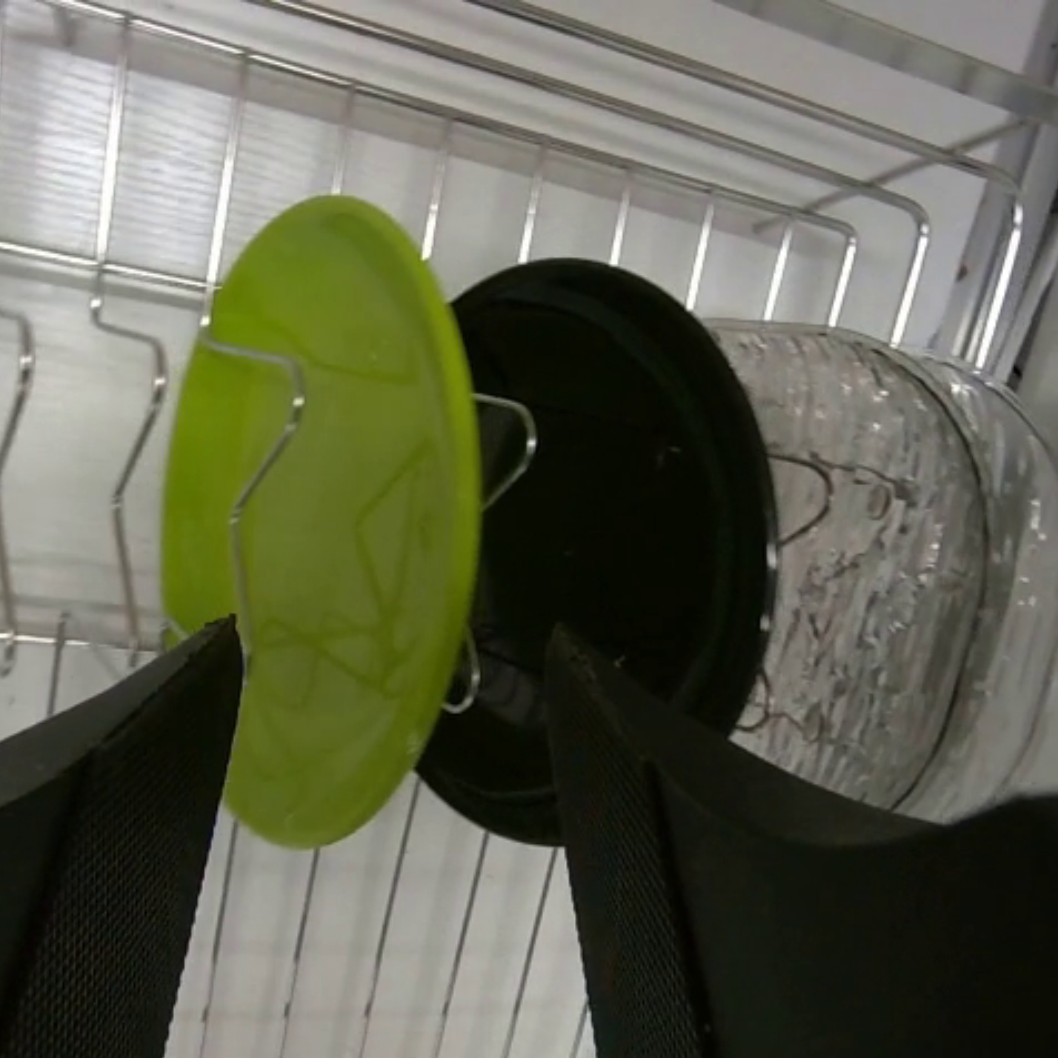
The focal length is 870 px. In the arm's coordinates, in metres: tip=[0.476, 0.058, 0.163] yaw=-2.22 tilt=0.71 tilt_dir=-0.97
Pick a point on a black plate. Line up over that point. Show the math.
Black plate: at (630, 559)
Spot straight below the gripper: (352, 588)
Gap right in the picture ≈ 0.067 m
Gap up in the picture ≈ 0.002 m
Picture right, in the arm's axes = (cos(yaw), sin(yaw)) = (cos(-2.22), sin(-2.22)) = (-0.605, -0.797)
Picture up, in the arm's axes = (-sin(yaw), cos(yaw)) = (0.797, -0.605)
Move = gap right * picture right + gap up * picture up = 0.067 * (-0.605, -0.797) + 0.002 * (0.797, -0.605) = (-0.039, -0.055) m
New position = tip + move = (0.476, 0.058) + (-0.039, -0.055) = (0.437, 0.003) m
Length of the move = sqrt((-0.039)^2 + (-0.055)^2) = 0.067 m
Lined up already (within 0.02 m)? 0.067 >= 0.02, so no
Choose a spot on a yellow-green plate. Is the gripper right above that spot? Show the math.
Yellow-green plate: at (316, 512)
Spot straight below the gripper: (352, 588)
Gap right in the picture ≈ -0.005 m
Gap up in the picture ≈ 0.013 m
Picture right, in the arm's axes = (cos(yaw), sin(yaw)) = (cos(-2.22), sin(-2.22)) = (-0.605, -0.797)
Picture up, in the arm's axes = (-sin(yaw), cos(yaw)) = (0.797, -0.605)
Move = gap right * picture right + gap up * picture up = -0.005 * (-0.605, -0.797) + 0.013 * (0.797, -0.605) = (0.013, -0.004) m
New position = tip + move = (0.476, 0.058) + (0.013, -0.004) = (0.489, 0.054) m
Length of the move = sqrt(0.013^2 + (-0.004)^2) = 0.014 m
Lined up (within 0.02 m)? 0.014 < 0.02, so yes
